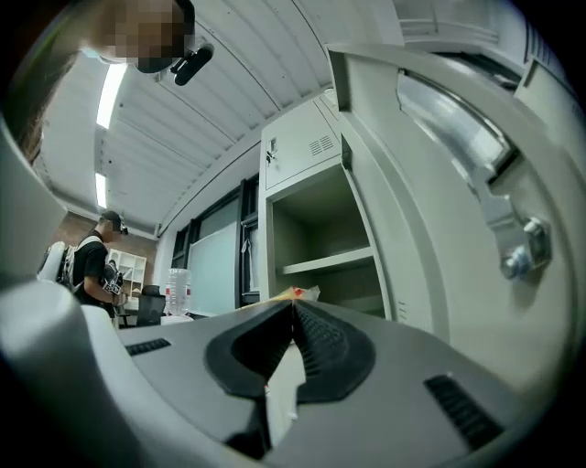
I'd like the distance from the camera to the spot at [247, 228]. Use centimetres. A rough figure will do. Roughly 155 centimetres.
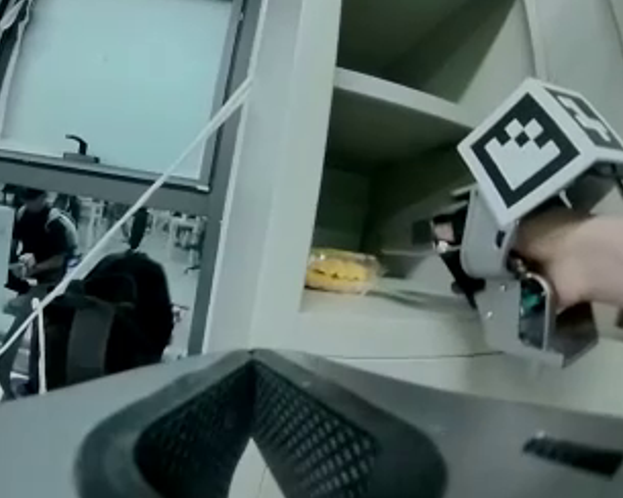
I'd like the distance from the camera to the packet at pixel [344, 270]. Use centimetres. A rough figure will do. Roughly 31 centimetres.
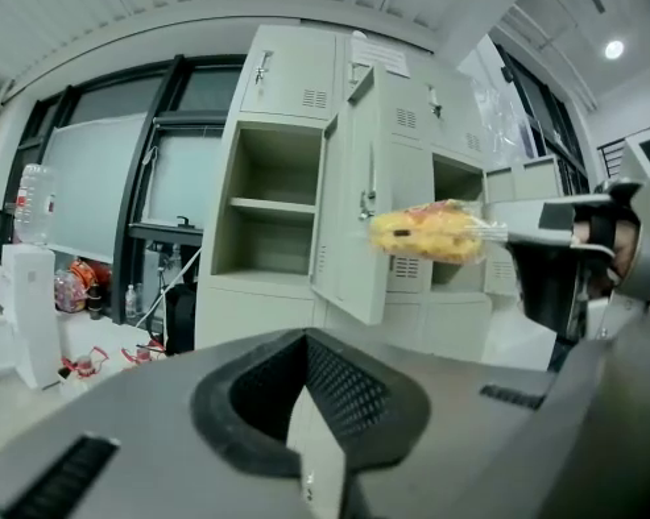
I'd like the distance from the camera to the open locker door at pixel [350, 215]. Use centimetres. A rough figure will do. Roughly 33 centimetres.
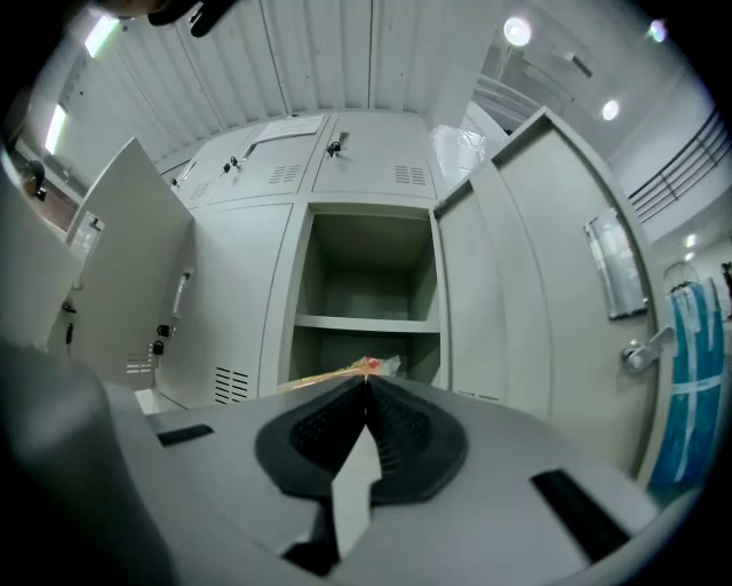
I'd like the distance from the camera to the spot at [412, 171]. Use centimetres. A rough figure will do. Roughly 34 centimetres.
